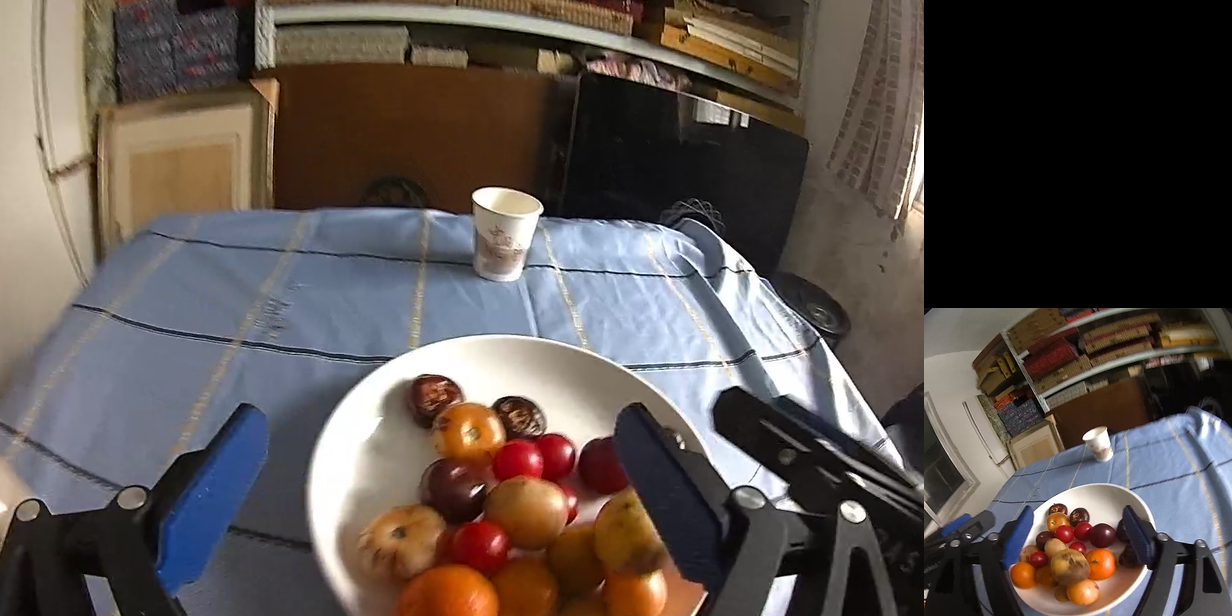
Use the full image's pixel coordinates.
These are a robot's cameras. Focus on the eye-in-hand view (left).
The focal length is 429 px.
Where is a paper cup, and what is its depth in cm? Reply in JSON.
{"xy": [504, 234], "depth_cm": 42.9}
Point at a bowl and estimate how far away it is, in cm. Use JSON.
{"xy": [372, 422], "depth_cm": 26.9}
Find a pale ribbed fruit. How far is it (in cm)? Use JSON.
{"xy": [402, 542], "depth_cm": 18.3}
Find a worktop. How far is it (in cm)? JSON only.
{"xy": [239, 305], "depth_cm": 39.1}
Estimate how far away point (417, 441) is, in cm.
27.6
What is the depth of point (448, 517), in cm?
20.5
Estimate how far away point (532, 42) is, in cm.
116.5
